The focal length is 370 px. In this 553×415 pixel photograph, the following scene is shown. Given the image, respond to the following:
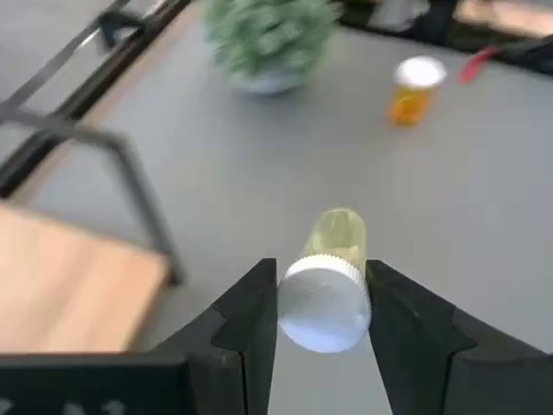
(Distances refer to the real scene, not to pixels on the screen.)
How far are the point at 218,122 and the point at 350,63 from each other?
0.202 metres

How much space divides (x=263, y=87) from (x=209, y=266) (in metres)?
0.218

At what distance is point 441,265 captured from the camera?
1.130 feet

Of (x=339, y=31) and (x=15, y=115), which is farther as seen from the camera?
(x=339, y=31)

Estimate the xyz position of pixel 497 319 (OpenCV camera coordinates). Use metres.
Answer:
(0.193, 0.098, 0.318)

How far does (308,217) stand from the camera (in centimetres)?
37.0

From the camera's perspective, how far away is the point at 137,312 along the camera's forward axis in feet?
0.894

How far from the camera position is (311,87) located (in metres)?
0.473

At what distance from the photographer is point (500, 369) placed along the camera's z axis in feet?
0.154

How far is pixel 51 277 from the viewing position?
28.5 cm

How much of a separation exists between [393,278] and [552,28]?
2.186 ft

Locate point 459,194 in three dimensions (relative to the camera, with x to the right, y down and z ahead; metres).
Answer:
(0.194, -0.014, 0.389)

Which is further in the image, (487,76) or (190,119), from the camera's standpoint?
(487,76)

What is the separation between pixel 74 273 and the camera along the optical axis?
28.7 cm

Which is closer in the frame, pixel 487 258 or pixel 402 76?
pixel 487 258

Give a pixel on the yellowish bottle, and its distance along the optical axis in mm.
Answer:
(327,277), 96 mm

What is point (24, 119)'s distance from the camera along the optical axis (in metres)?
0.188

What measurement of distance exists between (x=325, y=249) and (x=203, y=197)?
10.64 inches
